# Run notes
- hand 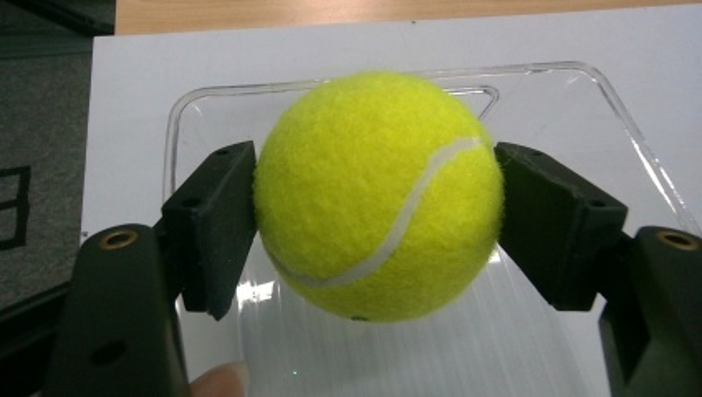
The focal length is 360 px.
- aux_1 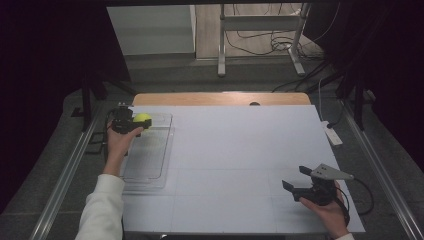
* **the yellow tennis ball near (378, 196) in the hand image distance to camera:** 8.1 centimeters
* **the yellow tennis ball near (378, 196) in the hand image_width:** 6.6 centimeters
